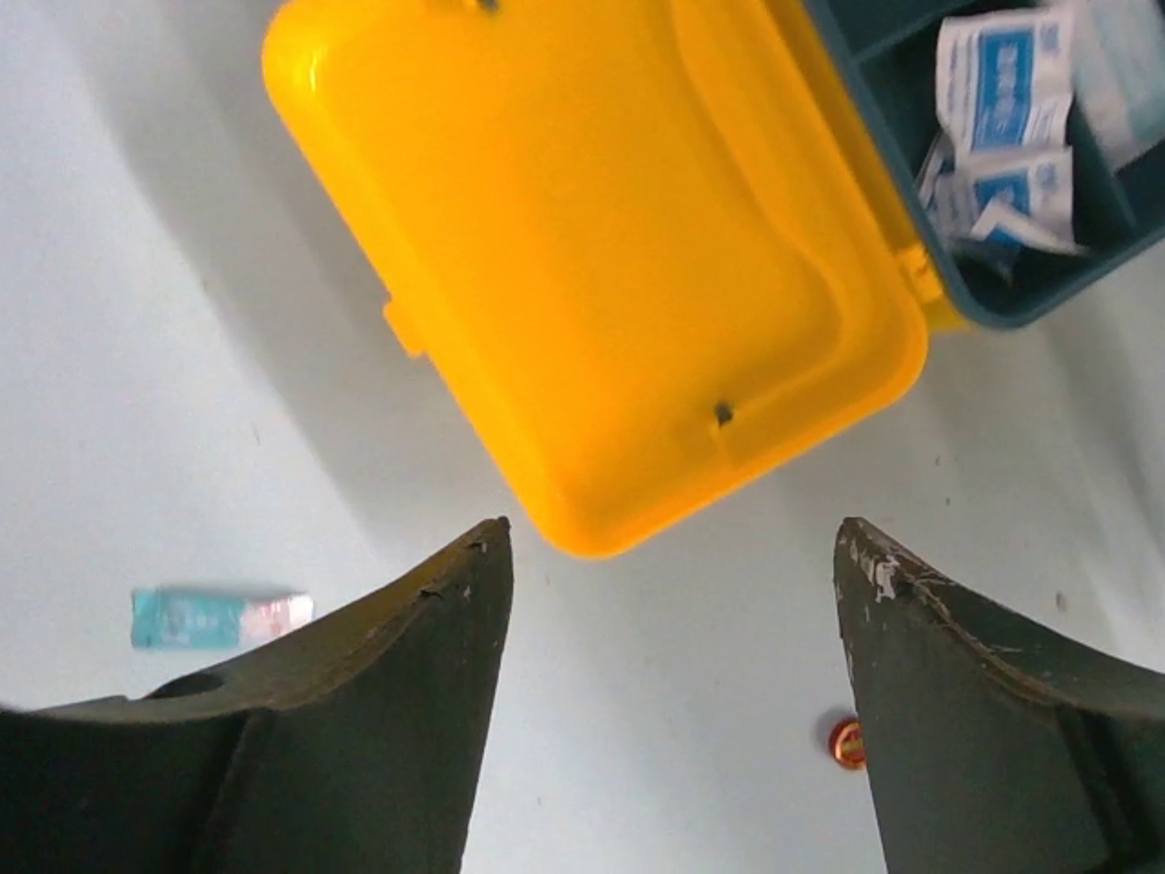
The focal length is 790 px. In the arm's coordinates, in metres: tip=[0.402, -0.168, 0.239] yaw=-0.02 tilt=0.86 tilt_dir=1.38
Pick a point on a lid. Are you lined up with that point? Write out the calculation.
Lid: at (601, 168)
Going straight down, the gripper lands at: (598, 478)
Offset right in the picture ~ 0.001 m
Offset up in the picture ~ 0.114 m
Picture right, in the arm's axes = (cos(yaw), sin(yaw)) = (cos(-0.02), sin(-0.02)) = (1.000, -0.020)
Picture up, in the arm's axes = (-sin(yaw), cos(yaw)) = (0.020, 1.000)
Move = offset right * picture right + offset up * picture up = 0.001 * (1.000, -0.020) + 0.114 * (0.020, 1.000) = (0.003, 0.114) m
Goal = tip + move = (0.402, -0.168) + (0.003, 0.114) = (0.405, -0.054) m
Length of the move = sqrt(0.003**2 + 0.114**2) = 0.114 m
Lined up (within 0.02 m)? 0.114 >= 0.02, so no
